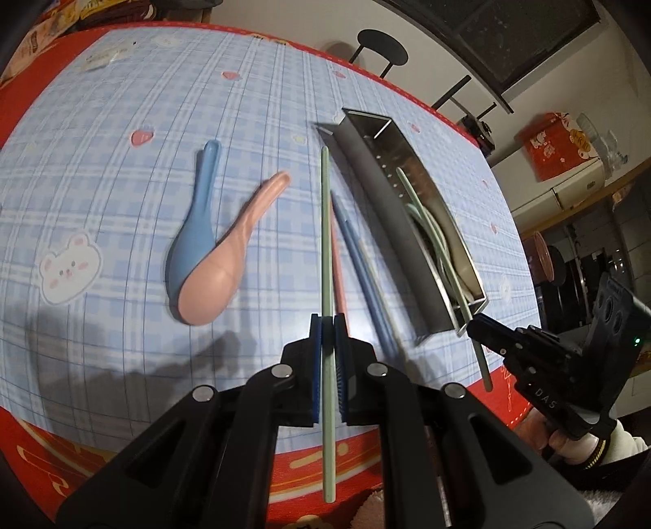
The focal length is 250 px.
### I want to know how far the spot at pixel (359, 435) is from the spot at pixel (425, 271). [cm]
16.9

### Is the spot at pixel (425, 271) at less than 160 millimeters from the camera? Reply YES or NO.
NO

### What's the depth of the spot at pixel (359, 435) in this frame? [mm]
177

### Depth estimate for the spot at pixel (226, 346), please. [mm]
159

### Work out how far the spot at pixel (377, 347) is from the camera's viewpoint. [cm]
21.7

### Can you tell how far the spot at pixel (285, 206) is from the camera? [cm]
22.3

